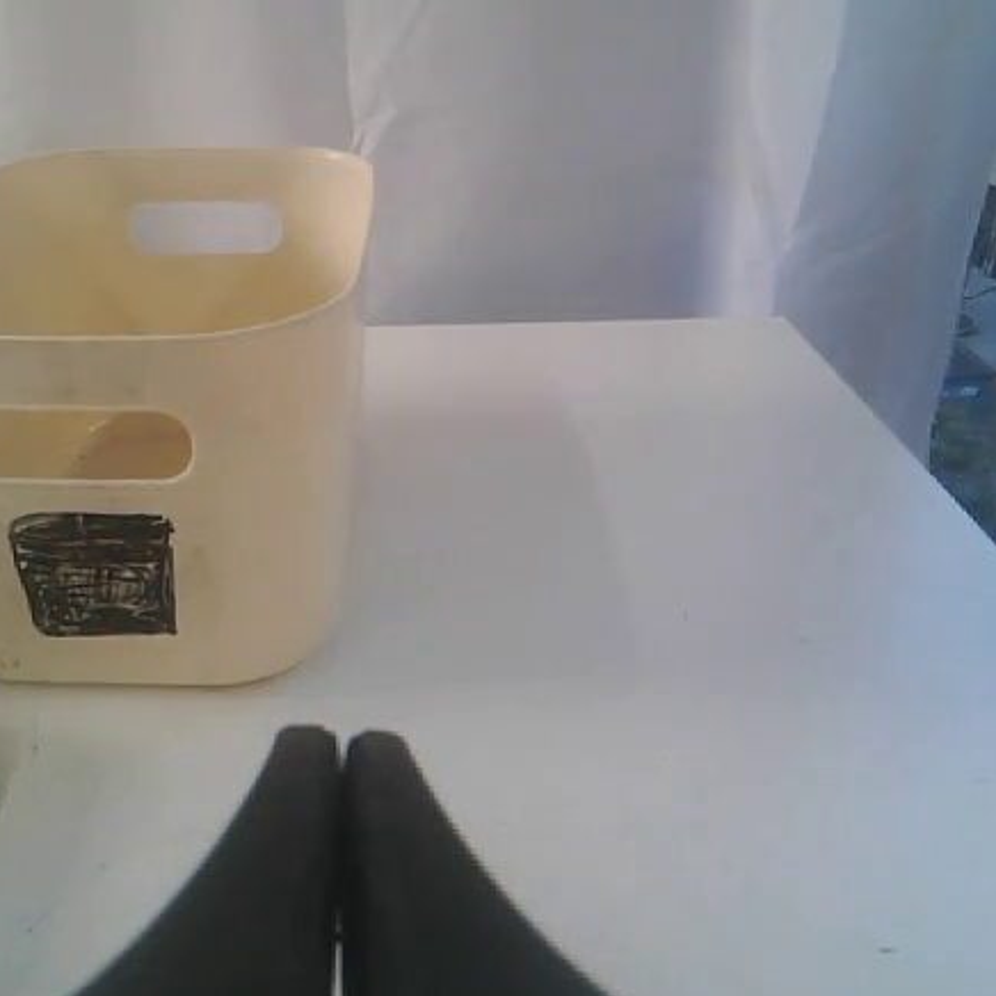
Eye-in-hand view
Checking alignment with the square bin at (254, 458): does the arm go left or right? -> left
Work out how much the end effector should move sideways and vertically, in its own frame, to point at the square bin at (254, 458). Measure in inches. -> 0.9 in left and 1.2 in down
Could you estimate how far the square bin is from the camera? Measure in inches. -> 12.9 in
